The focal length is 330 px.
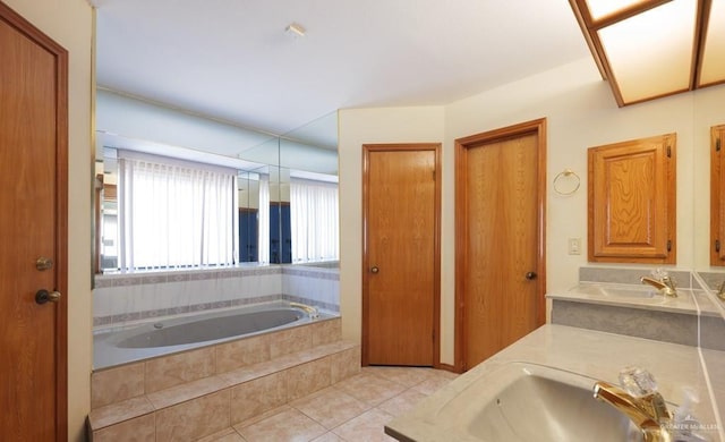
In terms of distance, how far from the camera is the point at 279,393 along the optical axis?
2.16m

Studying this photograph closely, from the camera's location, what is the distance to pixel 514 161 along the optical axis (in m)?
2.41

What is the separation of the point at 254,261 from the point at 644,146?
11.2 ft

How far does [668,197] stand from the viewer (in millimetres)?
1708

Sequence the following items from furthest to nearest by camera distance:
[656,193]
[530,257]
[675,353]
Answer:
[530,257] > [656,193] > [675,353]

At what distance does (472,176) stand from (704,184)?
1656 mm

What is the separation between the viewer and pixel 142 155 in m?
2.86

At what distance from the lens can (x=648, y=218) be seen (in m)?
1.78

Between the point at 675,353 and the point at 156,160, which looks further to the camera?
the point at 156,160

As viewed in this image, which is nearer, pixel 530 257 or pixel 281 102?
pixel 530 257

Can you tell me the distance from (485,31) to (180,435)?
109 inches

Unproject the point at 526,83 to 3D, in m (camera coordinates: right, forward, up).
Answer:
(1.17, 2.32, 0.98)

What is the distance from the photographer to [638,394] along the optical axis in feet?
1.86

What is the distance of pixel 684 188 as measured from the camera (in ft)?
5.39

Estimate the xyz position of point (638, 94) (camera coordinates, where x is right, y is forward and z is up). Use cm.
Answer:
(149, 176, 68)

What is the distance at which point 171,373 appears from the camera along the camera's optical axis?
1936 mm

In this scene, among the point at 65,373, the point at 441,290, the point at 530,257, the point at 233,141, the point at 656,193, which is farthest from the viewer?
the point at 233,141

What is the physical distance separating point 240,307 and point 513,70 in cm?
311

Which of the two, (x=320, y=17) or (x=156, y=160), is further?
(x=156, y=160)

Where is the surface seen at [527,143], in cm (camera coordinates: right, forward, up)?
(119, 235, 56)

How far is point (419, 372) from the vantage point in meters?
2.70

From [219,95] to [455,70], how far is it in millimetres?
1854

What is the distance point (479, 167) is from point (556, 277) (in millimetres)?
985
